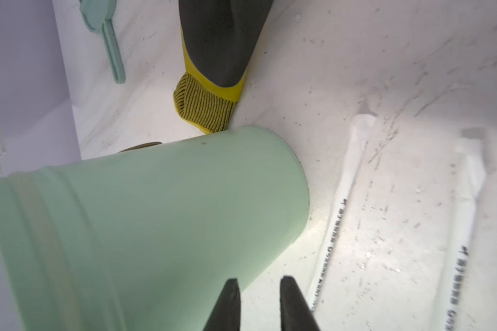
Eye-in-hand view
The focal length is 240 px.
As seen in the picture, which way should the gripper move horizontally to make room between itself and the pale mint-green storage container near column 126, row 233?
right
Down or up in the image: which way moves the gripper away from the pale mint-green storage container near column 126, row 233?
down
